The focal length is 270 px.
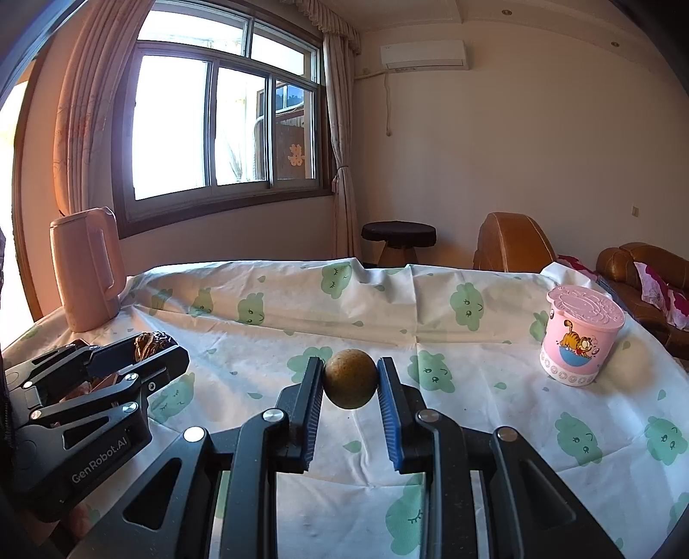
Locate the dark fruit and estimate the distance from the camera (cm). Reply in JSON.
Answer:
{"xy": [149, 342], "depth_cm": 13.1}

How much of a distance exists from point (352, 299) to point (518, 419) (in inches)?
9.23

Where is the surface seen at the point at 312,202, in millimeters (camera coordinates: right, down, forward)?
(-284, -763, 2037)

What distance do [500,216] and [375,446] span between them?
1.377 metres

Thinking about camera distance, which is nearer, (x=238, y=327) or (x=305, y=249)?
(x=238, y=327)

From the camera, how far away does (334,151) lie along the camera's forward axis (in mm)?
2027

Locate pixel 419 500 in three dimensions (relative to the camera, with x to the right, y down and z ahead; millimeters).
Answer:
(45, 129, 125)

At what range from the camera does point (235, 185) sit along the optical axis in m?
1.426

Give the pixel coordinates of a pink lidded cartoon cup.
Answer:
(579, 338)

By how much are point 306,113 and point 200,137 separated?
111.0 cm

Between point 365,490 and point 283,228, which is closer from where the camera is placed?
point 365,490

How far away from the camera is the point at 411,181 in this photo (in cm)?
218.2

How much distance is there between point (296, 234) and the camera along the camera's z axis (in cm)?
193.9

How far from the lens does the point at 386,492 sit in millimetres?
135

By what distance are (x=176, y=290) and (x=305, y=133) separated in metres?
2.121

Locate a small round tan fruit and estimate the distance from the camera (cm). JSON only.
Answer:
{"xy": [350, 379], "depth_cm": 10.7}

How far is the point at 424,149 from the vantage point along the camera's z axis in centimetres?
202.1

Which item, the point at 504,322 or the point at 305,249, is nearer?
the point at 504,322

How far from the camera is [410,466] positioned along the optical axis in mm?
63

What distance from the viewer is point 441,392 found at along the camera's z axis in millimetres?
220
